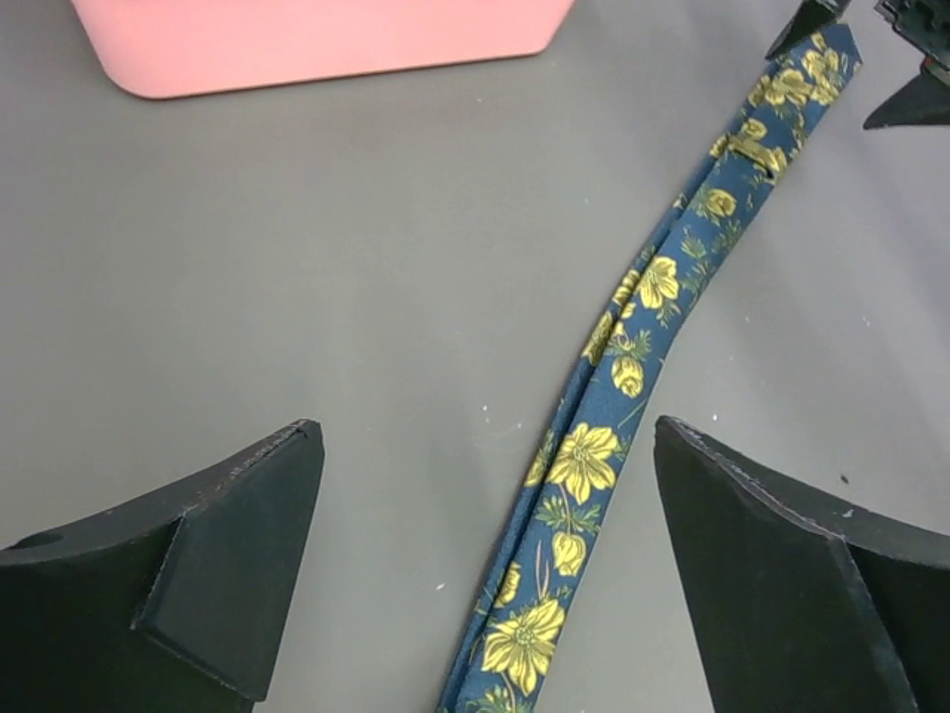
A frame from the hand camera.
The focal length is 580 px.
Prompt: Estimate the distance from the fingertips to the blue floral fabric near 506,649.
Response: ~16.2 centimetres

